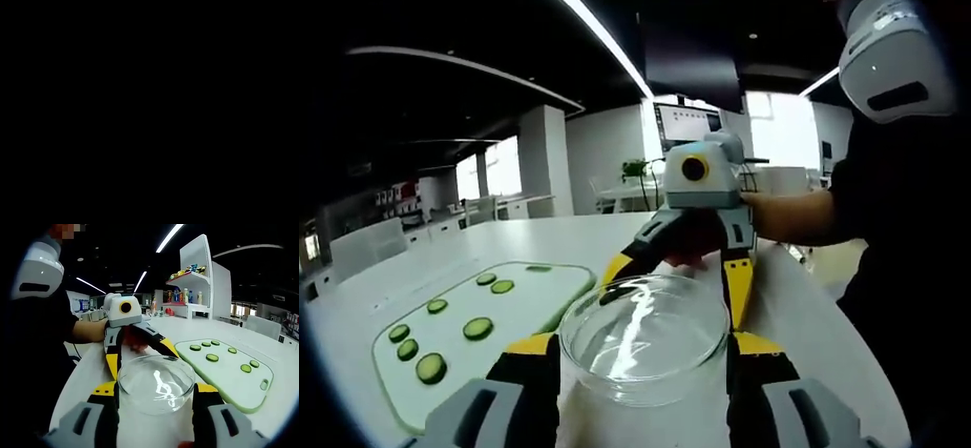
Can you measure the cucumber slices located at (x=212, y=357) to the surface at (x=221, y=318)?
Options: 2301.9 cm | 1182.8 cm | 607.8 cm | 312.3 cm
312.3 cm
Would the petri dish located at (x=155, y=384) be more than 30 cm from the camera in this shot?
Options: No | Yes
No
Is the cucumber slices located at (x=212, y=357) at less than 46 cm from the camera?
Options: No | Yes
Yes
How far away does the cutting board located at (x=224, y=388) sit from the point where this was shot?
Options: 11.5 cm | 5.4 cm
11.5 cm
Which sits closer to the camera, the surface at (x=161, y=378) or the surface at (x=188, y=265), in this frame?
Options: the surface at (x=188, y=265) | the surface at (x=161, y=378)
the surface at (x=161, y=378)
